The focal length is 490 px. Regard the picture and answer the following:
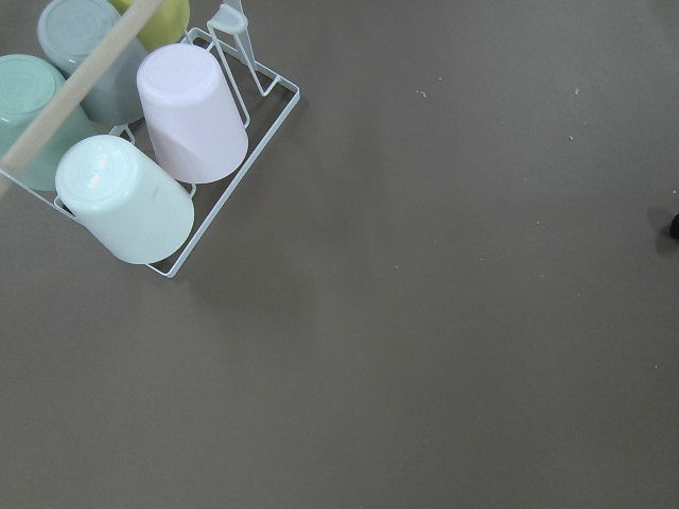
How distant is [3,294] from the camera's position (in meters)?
0.46

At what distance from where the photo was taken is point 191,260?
1.548ft

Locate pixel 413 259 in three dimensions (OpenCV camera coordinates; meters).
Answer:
(0.071, 0.002, 0.480)

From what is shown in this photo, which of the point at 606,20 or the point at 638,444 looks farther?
the point at 606,20

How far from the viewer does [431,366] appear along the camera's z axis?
460 mm

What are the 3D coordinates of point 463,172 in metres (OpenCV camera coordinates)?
(0.125, -0.086, 0.501)

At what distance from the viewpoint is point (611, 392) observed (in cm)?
46.1

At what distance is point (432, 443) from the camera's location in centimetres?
44.5

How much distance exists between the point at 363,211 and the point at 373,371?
6.10 inches

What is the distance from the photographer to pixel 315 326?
46.3 centimetres

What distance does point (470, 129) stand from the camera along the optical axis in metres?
0.51

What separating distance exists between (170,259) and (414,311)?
23.7cm

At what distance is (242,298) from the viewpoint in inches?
18.35

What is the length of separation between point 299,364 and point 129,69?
0.28m

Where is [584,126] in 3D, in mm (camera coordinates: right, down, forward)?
(256, -137, 517)

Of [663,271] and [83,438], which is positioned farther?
[663,271]

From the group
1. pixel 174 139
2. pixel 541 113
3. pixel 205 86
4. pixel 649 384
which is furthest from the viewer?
pixel 541 113

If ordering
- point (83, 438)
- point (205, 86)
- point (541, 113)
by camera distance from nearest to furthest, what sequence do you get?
point (205, 86), point (83, 438), point (541, 113)

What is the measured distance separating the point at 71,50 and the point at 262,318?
0.26 meters

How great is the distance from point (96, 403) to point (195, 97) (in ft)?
0.95

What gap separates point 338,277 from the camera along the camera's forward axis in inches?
18.66

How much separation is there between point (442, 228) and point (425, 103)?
0.14 meters

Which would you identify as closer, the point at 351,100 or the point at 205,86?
the point at 205,86
